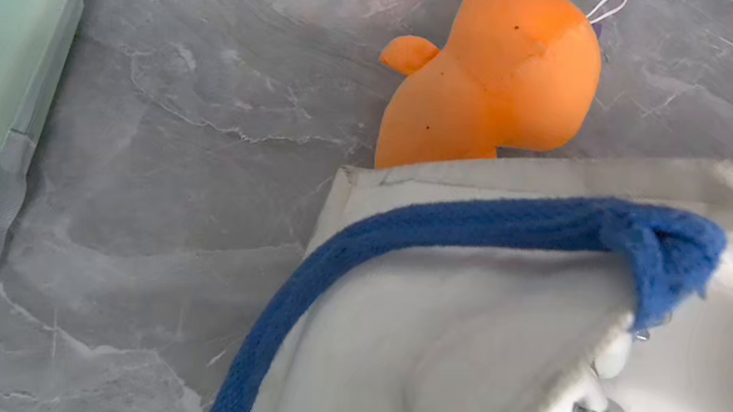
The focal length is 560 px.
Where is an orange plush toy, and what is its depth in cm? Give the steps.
Location: (505, 90)
Endpoints: (407, 77), (600, 60)
Span in the image = √((600 - 407)² + (77 - 60)²) = 194 px
Actual span ≈ 13.9 cm
Distance from the camera = focal length × actual span / span in the image = 560 × 13.9 / 194 = 40.1 cm
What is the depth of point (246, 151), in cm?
40.0
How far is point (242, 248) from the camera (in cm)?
36.9
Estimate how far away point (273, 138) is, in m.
0.410
